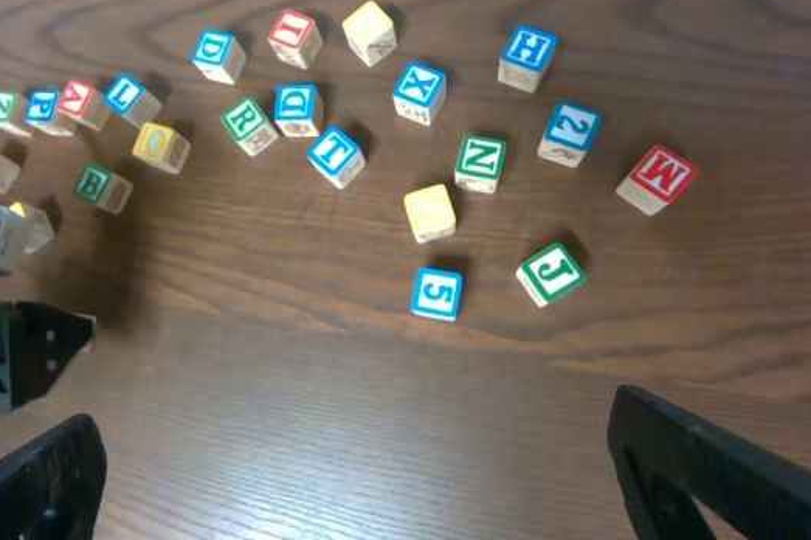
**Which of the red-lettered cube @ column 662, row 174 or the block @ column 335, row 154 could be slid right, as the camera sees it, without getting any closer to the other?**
The red-lettered cube

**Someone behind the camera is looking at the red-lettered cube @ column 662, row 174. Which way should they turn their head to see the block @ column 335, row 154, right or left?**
Left

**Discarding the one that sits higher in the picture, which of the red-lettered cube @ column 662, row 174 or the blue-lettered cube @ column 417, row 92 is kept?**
The red-lettered cube

